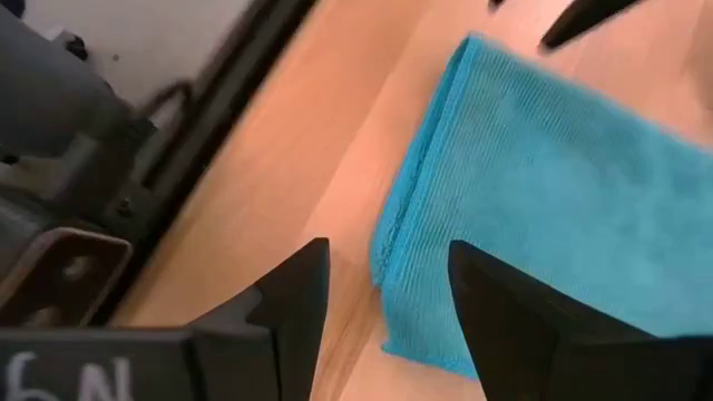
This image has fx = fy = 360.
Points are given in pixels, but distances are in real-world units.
| the spot at (575, 264) ↔ the spot at (636, 66) distance | 121 millimetres |
| the spot at (575, 264) z-depth | 173 millimetres |
| depth at the spot at (191, 332) | 37 millimetres |
| the spot at (191, 332) → the spot at (116, 134) length | 112 millimetres |
| camera-to-spot at (636, 66) distance | 200 millimetres |
| estimated 3D distance, the spot at (353, 218) to the spot at (246, 118) | 68 millimetres |
